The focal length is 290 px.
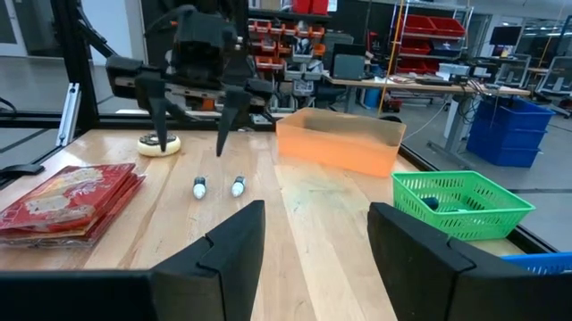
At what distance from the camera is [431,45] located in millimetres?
3518

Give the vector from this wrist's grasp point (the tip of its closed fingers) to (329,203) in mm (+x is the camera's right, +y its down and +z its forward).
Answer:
(56, 49, 355)

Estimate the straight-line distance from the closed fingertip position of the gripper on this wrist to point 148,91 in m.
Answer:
0.268

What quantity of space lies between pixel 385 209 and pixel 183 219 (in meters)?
0.359

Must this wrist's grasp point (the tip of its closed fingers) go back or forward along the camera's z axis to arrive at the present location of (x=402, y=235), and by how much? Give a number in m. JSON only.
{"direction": "back", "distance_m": 0.031}

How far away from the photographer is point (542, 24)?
395.6 centimetres

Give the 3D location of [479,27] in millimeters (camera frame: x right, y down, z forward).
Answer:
(2763, -1943, 4119)

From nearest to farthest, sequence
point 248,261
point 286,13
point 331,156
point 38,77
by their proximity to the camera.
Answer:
point 248,261 → point 331,156 → point 286,13 → point 38,77

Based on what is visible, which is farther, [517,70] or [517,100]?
[517,70]

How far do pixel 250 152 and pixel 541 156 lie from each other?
3850 millimetres

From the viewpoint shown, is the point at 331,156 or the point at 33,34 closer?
the point at 331,156

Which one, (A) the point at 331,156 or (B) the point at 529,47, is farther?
(B) the point at 529,47

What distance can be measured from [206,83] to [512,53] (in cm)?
472.4

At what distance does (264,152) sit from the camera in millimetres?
643

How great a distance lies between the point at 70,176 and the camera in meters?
0.402

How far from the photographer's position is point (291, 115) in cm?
69.6

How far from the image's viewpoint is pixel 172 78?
1.063ft

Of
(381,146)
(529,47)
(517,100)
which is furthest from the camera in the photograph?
(529,47)

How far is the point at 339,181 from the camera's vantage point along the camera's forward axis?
53.8 cm

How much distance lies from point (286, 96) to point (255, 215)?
8.094 ft

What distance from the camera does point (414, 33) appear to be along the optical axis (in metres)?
3.435

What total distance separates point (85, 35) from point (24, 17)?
5.078 meters

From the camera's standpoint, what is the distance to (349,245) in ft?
1.227

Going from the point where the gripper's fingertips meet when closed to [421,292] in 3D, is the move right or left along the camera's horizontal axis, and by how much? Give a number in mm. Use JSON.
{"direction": "right", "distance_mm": 22}

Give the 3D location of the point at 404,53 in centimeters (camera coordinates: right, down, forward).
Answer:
(136.1, -126.1, 335.5)

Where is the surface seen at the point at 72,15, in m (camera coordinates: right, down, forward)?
(-0.454, -0.309, 0.602)

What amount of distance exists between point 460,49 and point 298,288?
160.97 inches
